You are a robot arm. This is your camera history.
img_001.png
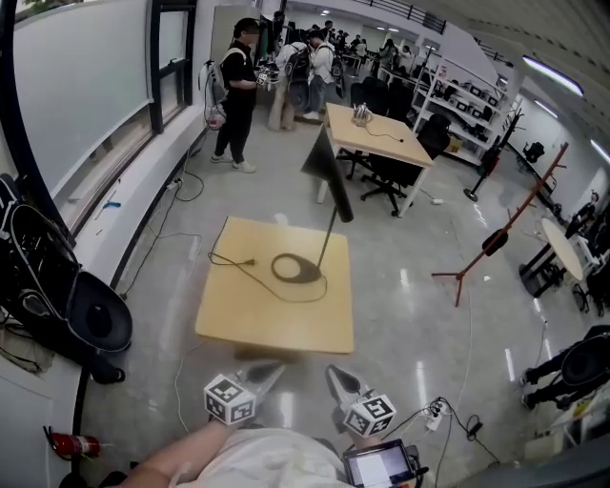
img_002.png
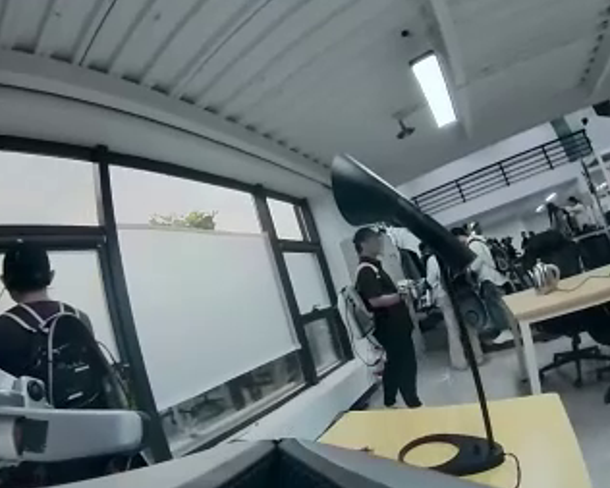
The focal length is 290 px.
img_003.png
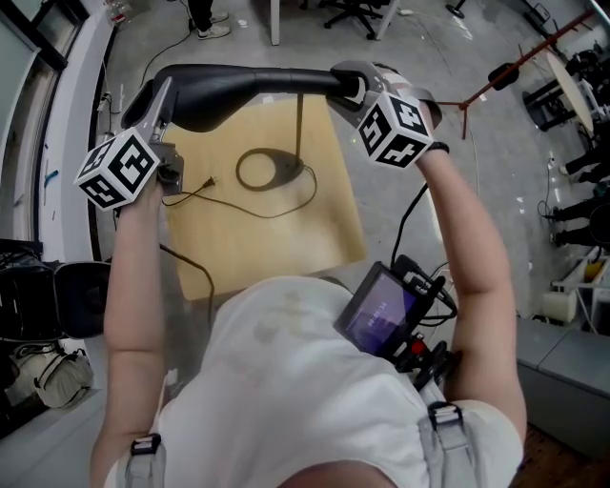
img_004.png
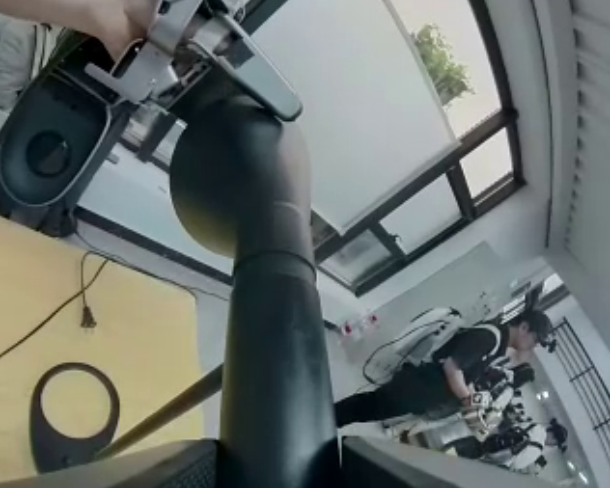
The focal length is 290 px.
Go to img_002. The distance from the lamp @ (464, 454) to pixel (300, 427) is 1.83 metres.
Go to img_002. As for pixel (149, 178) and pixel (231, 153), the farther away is pixel (231, 153).
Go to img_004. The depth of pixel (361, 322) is 2.96 metres.
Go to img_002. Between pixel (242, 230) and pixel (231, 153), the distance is 0.74 metres.
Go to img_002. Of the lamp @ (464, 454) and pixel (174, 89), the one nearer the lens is the lamp @ (464, 454).
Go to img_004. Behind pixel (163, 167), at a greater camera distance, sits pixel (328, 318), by 1.21 metres.
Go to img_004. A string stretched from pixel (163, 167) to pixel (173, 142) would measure 0.17 metres.
